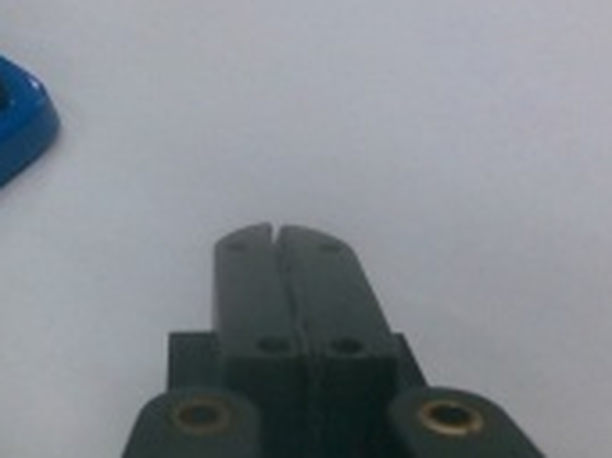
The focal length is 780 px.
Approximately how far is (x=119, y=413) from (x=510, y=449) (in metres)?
0.07

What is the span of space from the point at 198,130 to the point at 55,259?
4.5 cm

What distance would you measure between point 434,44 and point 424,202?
2.13 inches

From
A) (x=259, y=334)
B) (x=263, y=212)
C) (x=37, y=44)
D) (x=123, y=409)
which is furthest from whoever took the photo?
(x=37, y=44)

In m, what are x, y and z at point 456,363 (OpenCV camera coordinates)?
(0.026, 0.024, 0.141)

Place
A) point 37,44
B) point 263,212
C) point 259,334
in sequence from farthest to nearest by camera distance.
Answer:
point 37,44
point 263,212
point 259,334

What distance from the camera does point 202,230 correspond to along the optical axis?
15.2cm

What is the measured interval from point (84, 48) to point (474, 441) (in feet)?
0.48

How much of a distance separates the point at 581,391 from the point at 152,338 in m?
0.07

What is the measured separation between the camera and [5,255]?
5.54 inches

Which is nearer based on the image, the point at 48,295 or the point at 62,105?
the point at 48,295

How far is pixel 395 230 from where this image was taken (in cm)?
15.9

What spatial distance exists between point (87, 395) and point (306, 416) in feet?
0.20

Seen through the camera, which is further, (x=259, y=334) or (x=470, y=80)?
(x=470, y=80)

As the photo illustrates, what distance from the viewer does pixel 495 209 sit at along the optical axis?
0.547 feet

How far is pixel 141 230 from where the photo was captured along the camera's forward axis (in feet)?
0.49

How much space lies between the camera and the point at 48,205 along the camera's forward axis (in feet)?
0.49

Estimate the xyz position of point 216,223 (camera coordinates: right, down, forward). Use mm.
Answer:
(-18, -1, 153)

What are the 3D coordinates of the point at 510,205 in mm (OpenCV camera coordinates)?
(41, -5, 168)

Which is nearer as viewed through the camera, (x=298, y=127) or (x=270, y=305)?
(x=270, y=305)

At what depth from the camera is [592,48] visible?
20.7 cm

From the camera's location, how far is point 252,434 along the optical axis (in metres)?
0.07

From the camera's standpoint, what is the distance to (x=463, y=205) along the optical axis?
0.544ft
